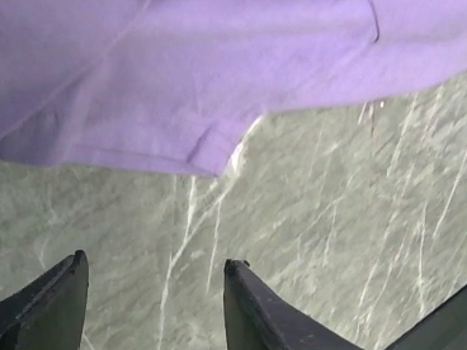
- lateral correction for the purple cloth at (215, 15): right
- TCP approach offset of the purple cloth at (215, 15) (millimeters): 84
